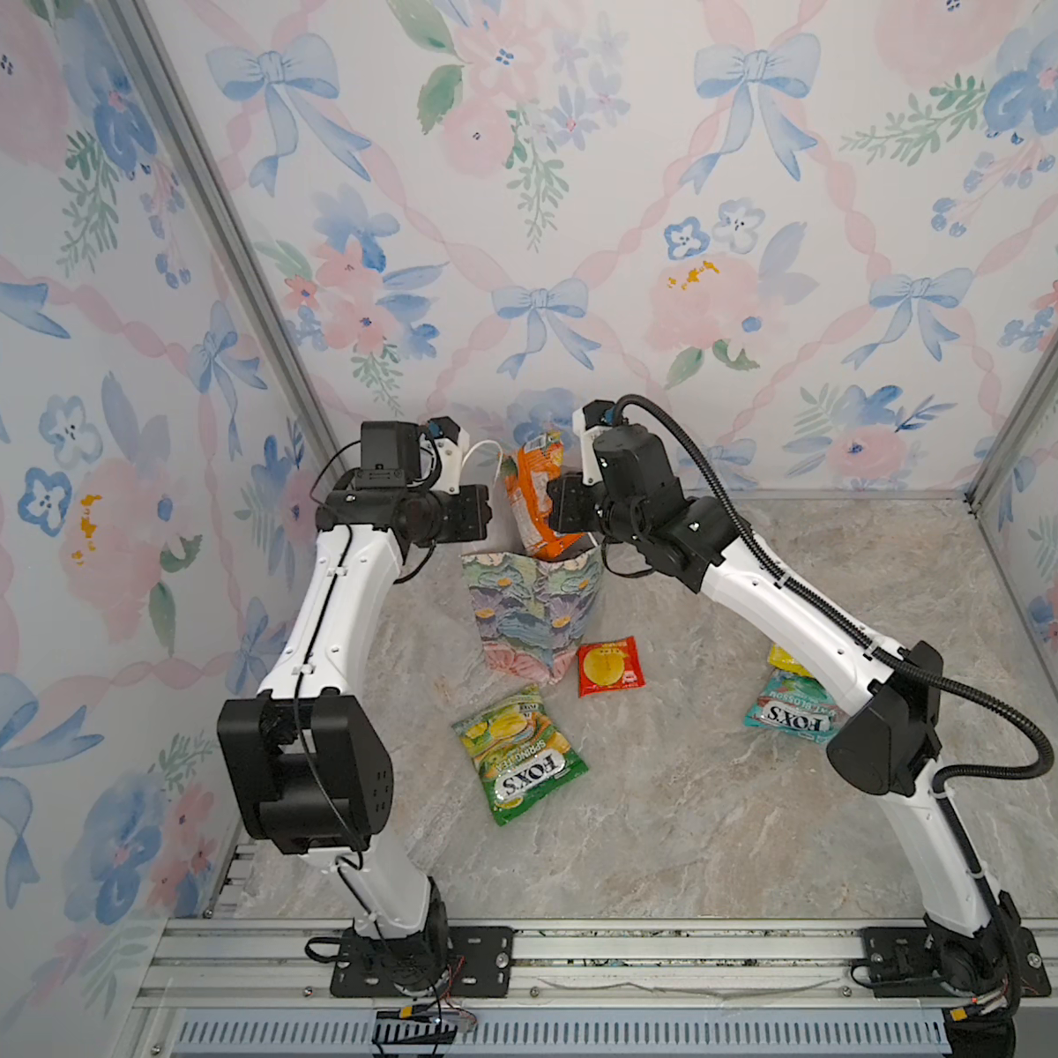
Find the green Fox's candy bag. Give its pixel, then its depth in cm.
(523, 758), 88.2 cm
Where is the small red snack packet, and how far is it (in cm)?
(607, 667), 98.9 cm
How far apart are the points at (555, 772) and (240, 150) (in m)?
0.884
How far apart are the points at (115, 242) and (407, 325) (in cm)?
37.5
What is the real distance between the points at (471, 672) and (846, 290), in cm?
79.6
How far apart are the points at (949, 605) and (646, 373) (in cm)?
62.5
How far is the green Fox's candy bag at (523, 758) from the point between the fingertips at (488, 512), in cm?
33.2
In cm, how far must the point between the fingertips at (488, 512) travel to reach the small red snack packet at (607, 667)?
29.5
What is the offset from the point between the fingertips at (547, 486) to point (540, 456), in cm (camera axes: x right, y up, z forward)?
-1.0, 3.8, 0.3
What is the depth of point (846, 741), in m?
0.573
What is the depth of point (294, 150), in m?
0.820
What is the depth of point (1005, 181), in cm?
85.3
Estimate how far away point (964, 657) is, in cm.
102.2
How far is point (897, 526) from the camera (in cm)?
119.7
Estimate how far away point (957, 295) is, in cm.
97.5
